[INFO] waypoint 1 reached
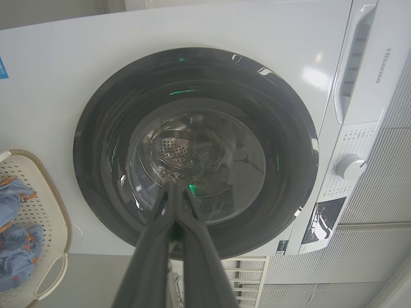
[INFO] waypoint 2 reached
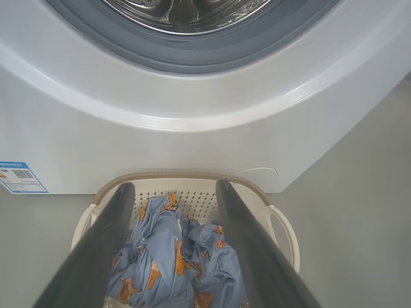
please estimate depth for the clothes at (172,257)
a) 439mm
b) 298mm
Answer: b
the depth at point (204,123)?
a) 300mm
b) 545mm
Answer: a
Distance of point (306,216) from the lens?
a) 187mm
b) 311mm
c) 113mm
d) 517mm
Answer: d
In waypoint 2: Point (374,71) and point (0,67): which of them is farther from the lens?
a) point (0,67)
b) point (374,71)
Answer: b
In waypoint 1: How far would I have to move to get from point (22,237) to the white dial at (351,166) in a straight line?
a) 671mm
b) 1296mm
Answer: a
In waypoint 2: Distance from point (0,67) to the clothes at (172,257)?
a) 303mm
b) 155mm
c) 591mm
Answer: a
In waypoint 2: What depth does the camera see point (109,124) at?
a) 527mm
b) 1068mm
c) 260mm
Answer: c
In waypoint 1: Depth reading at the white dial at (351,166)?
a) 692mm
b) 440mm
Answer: b
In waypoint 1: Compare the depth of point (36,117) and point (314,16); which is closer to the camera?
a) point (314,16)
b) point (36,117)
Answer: a
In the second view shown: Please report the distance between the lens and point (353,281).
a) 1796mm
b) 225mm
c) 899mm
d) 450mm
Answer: d
